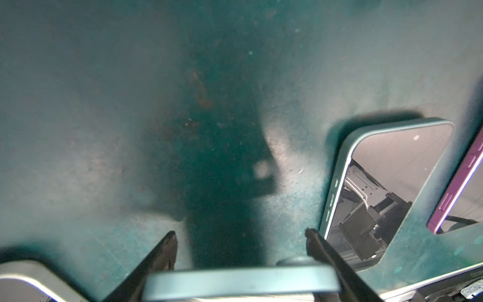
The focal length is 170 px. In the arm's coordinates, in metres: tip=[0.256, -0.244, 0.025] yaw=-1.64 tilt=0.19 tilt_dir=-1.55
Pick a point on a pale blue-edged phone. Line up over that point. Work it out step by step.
Pale blue-edged phone: pixel (240, 285)
Spot straight below the gripper: (231, 214)
Error right in the image ≈ -0.005 m (measured in the arm's xy plane; from this camera angle, the point appears right of the landing spot)
Error up in the image ≈ 0.023 m (measured in the arm's xy plane; from this camera angle, the point appears below the landing spot)
Image right, in the arm's axes = (cos(yaw), sin(yaw)) = (cos(-1.64), sin(-1.64)) = (-0.069, -0.998)
Image up, in the arm's axes = (-sin(yaw), cos(yaw)) = (0.998, -0.069)
Move = error right × image right + error up × image up = -0.005 × (-0.069, -0.998) + 0.023 × (0.998, -0.069) = (0.023, 0.003) m
New position = tip + move = (0.256, -0.244) + (0.023, 0.003) = (0.279, -0.241) m
Distance to move = √(0.023² + 0.003²) = 0.023 m
Lined up before the move (within 0.02 m)? 0.023 ≥ 0.02, so no
